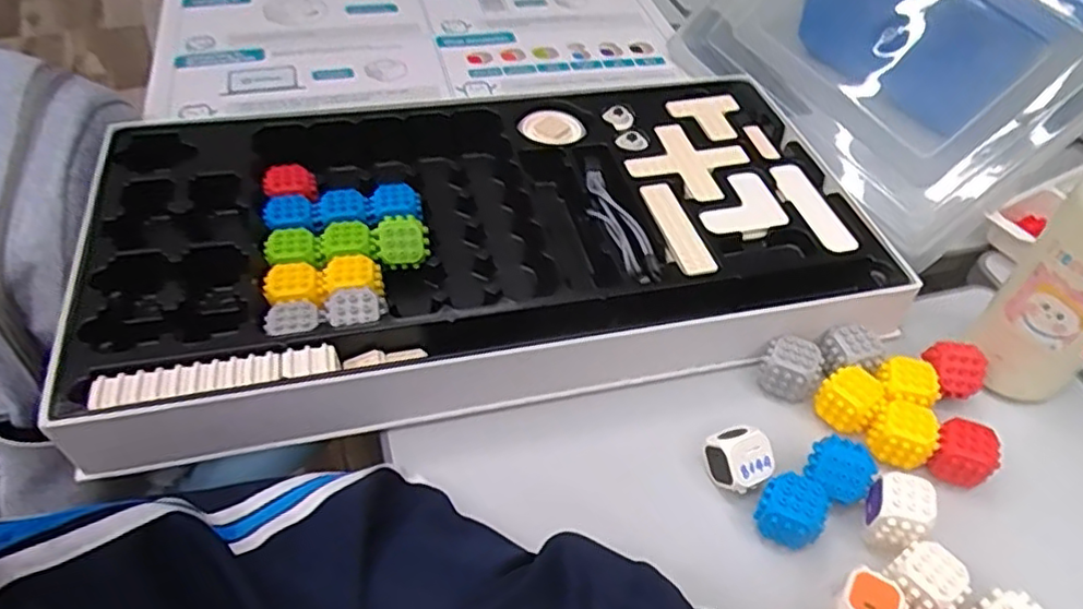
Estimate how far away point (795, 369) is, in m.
0.451
